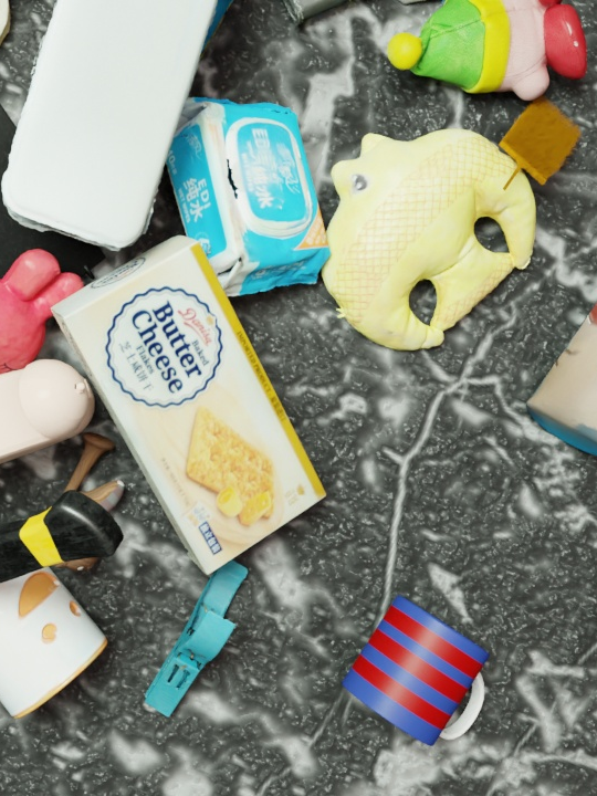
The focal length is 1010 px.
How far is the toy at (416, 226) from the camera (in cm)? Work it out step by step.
Edge pixels: (428, 133), (428, 349)
Physical size: about 15.8 cm
Apparent size = 349 - 133 = 216 px
Distance = focal length * physical size / apparent size = 1010 * 15.8 / 216 = 73.9 cm
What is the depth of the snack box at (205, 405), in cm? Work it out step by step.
Edge pixels: (115, 268), (263, 540)
Physical size: about 21.2 cm
Apparent size = sqrt((263 - 115)^2 + (540 - 268)^2) = 310 px
Distance = focal length * physical size / apparent size = 1010 * 21.2 / 310 = 69.1 cm
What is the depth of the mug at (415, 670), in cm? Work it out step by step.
Edge pixels: (365, 644), (477, 716)
Physical size: about 9.5 cm
Apparent size = sqrt((477 - 365)^2 + (716 - 644)^2) = 133 px
Distance = focal length * physical size / apparent size = 1010 * 9.5 / 133 = 72.1 cm
